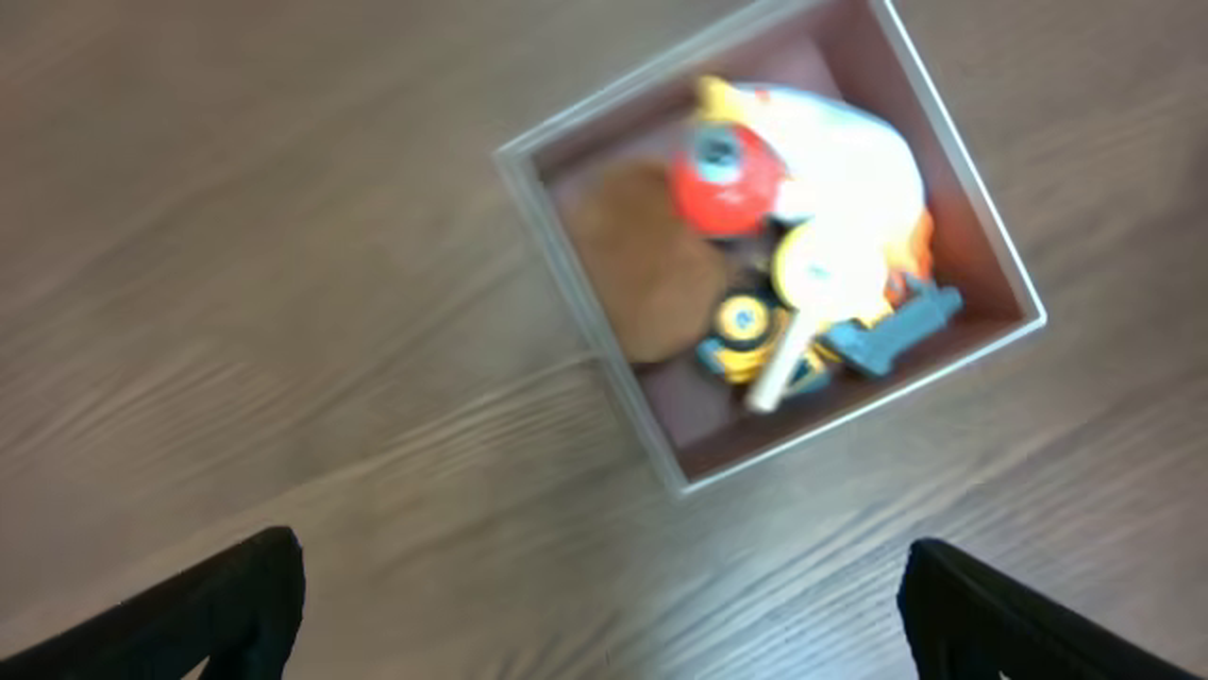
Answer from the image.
<question>Please estimate the real-world length of the brown plush, taking its longest visible dimension. (in centimeters) Digits only.</question>
<answer>9.9</answer>
<question>How wide does the brown plush measure in centimeters? Digits only.</question>
<answer>5.7</answer>
